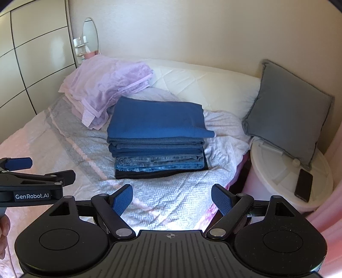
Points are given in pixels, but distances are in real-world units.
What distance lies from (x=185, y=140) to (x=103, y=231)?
0.45m

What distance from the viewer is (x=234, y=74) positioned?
2.309ft

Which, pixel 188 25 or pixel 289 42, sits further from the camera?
pixel 188 25

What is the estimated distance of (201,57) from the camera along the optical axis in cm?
85.3

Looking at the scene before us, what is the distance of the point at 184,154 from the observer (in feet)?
1.73

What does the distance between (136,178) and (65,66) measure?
6.147 ft

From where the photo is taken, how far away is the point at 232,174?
1.881 feet

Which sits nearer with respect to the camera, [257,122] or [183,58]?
[257,122]

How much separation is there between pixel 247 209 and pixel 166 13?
1.17 metres

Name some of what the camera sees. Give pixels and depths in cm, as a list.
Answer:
- phone (303, 185): 47.2 cm
- white round side table (293, 177): 51.9 cm

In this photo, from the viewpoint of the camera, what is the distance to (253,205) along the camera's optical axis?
81 millimetres

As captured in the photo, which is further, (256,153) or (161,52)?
(161,52)

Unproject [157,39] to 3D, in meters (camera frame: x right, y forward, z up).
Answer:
(-0.111, 0.949, 0.777)

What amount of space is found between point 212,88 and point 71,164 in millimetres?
758

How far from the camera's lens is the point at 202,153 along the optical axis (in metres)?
0.53

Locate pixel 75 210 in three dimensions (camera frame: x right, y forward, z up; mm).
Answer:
(-50, 66, -32)

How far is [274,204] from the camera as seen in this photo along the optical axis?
0.07 m

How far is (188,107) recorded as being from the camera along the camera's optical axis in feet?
1.95
